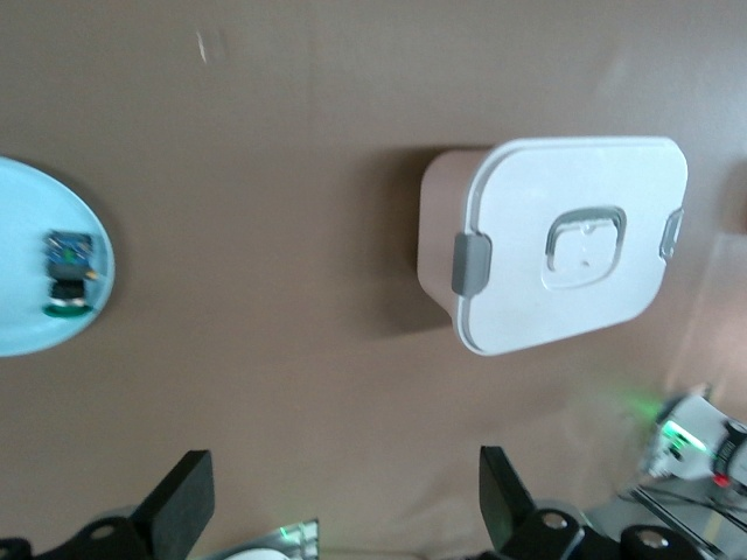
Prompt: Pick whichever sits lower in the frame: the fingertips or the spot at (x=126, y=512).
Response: The spot at (x=126, y=512).

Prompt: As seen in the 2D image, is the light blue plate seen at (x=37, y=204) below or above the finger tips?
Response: Above.

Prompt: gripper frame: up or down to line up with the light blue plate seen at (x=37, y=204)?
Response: Up.

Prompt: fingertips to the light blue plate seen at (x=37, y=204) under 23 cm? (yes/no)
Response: No.

